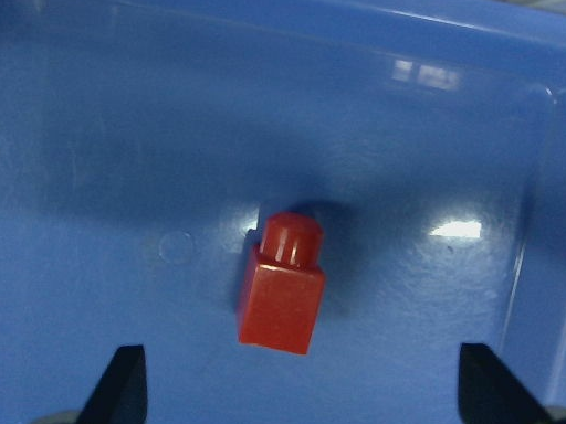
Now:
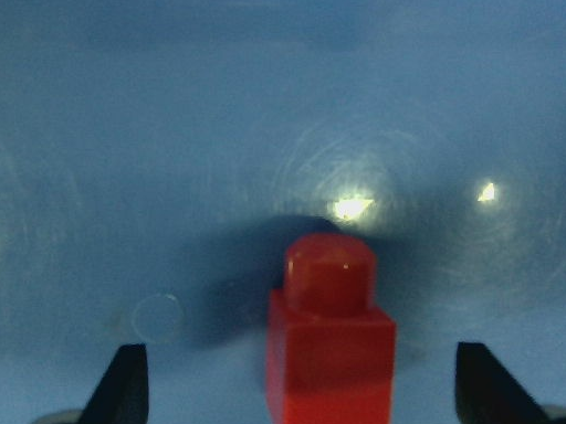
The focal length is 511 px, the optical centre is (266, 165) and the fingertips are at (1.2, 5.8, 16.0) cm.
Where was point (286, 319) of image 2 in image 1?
[257, 263]
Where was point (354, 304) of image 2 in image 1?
[303, 261]
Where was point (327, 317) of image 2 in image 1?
[283, 266]
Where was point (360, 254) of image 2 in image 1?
[313, 229]
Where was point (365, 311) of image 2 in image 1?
[309, 268]
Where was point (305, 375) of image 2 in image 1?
[261, 303]
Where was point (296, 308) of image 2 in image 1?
[265, 256]
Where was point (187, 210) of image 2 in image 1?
[209, 180]
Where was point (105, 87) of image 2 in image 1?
[174, 90]
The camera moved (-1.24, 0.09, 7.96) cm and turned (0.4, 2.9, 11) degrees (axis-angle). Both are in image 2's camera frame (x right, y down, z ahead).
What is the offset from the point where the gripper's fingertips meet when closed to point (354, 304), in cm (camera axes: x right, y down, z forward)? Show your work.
Same point in image 1: (303, 261)
Lens distortion: small
Without the rotation = (303, 261) rotated by (-0.4, -2.9, -11) degrees = (295, 258)
Disparity in x = 295 - 354 = -59 px
Pixels from centre = 295 - 266 = 29 px
Depth = (focal length · move right - pixels from centre · move ahead) / disparity = (511 · (-1.24) - 29 · 7.96) / (-59) = (-633.64 - 230.84) / (-59) = -864.48 / (-59) = 14.7 cm
Right of the camera = (x - centre x) · depth / focal length = (354 - 266) · 14.7 / 511 = 2.5 cm
Down from the camera = (y - centre y) · depth / focal length = (304 - 165) · 14.7 / 511 = 4.0 cm
Offset = (right, down, depth) - fingertips = (2.5, 4.0, 14.7) - (1.2, 5.8, 16.0) = (1.3, -1.8, -1.3) cm
Between the fingers? no
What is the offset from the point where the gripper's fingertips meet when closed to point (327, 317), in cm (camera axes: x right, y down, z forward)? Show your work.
Same point in image 1: (283, 266)
Lens distortion: small
Without the rotation = (283, 266) rotated by (-0.4, -2.9, -11) degrees = (277, 267)
Disparity in x = 277 - 327 = -50 px
Pixels from centre = 277 - 266 = 11 px
Depth = (focal length · move right - pixels from centre · move ahead) / disparity = (511 · (-1.24) - 11 · 7.96) / (-50) = (-633.64 - 87.56) / (-50) = -721.2 / (-50) = 14.4 cm
Right of the camera = (x - centre x) · depth / focal length = (327 - 266) · 14.4 / 511 = 1.7 cm
Down from the camera = (y - centre y) · depth / focal length = (317 - 165) · 14.4 / 511 = 4.3 cm
Offset = (right, down, depth) - fingertips = (1.7, 4.3, 14.4) - (1.2, 5.8, 16.0) = (0.5, -1.5, -1.6) cm
Between the fingers? maybe
